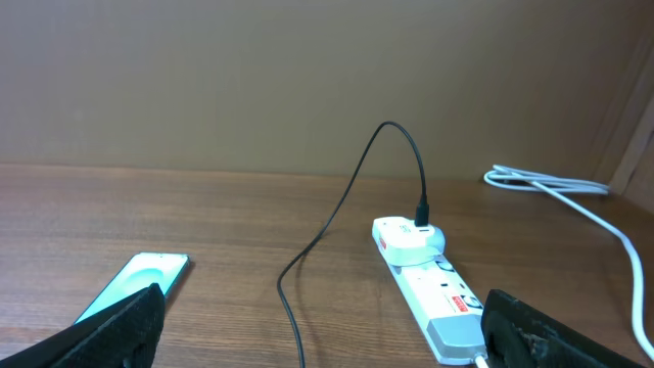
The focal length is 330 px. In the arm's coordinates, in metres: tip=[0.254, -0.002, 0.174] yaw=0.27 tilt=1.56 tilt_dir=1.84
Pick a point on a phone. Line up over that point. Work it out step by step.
Phone: pixel (150, 267)
Spot straight below the gripper: below the picture
Offset right in the picture ≈ -0.190 m
Offset up in the picture ≈ 0.226 m
Picture right, in the arm's axes = (cos(yaw), sin(yaw)) = (cos(0.27), sin(0.27)) = (0.964, 0.267)
Picture up, in the arm's axes = (-sin(yaw), cos(yaw)) = (-0.267, 0.964)
Move = offset right × picture right + offset up × picture up = -0.190 × (0.964, 0.267) + 0.226 × (-0.267, 0.964) = (-0.244, 0.167) m
Goal = tip + move = (0.254, -0.002) + (-0.244, 0.167) = (0.010, 0.165) m
Distance to move = √((-0.244)² + 0.167²) = 0.296 m
Already lined up (within 0.02 m)? 0.296 ≥ 0.02, so no
